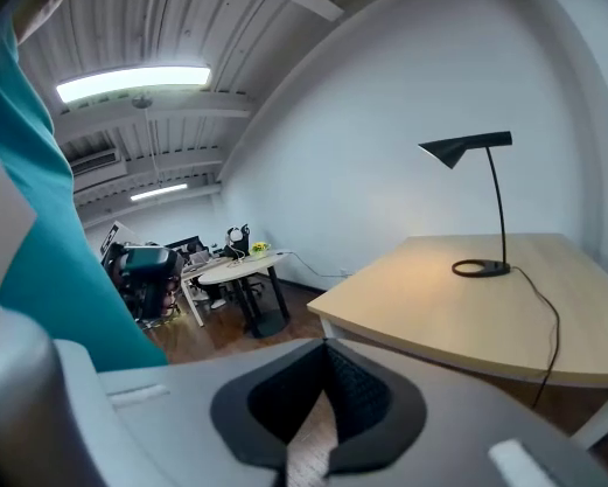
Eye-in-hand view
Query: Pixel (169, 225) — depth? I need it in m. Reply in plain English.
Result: The depth of pixel (169, 225) is 4.71 meters.
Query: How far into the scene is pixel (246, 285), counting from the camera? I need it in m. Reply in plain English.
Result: Seen from the camera, pixel (246, 285) lies at a depth of 2.19 meters.
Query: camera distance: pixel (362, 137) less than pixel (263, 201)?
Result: yep
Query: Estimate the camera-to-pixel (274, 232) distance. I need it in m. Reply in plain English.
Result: The camera sees pixel (274, 232) at a depth of 3.17 meters.
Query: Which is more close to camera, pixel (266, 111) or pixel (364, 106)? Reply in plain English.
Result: Between pixel (266, 111) and pixel (364, 106), the lens is nearest to pixel (364, 106).
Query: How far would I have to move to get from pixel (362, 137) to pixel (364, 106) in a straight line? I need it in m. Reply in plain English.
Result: Pixel (364, 106) lies at a distance from pixel (362, 137) of about 0.30 meters.
